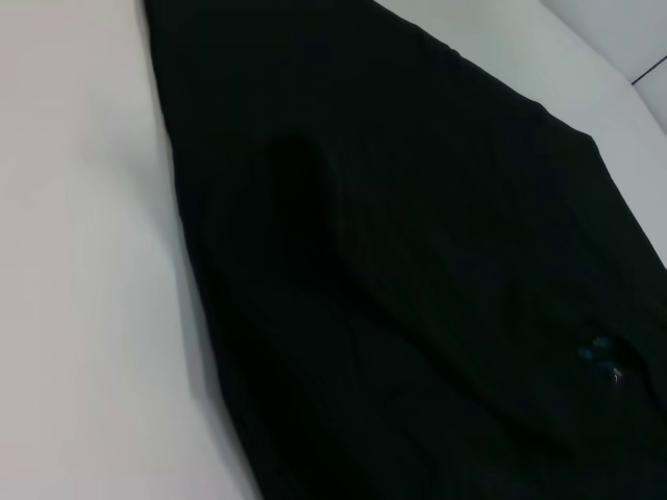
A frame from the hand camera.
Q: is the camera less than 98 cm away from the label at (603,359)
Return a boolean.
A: true
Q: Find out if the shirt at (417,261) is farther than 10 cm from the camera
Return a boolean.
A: true
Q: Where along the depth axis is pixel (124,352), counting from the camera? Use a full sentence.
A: The distance between the lens and pixel (124,352) is 18.6 cm.
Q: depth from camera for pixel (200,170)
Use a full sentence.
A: Measured from the camera, pixel (200,170) is 25.1 cm away.
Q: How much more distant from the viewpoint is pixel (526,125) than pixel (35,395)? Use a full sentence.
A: How much farther pixel (526,125) is than pixel (35,395) from the camera: 40.5 cm.
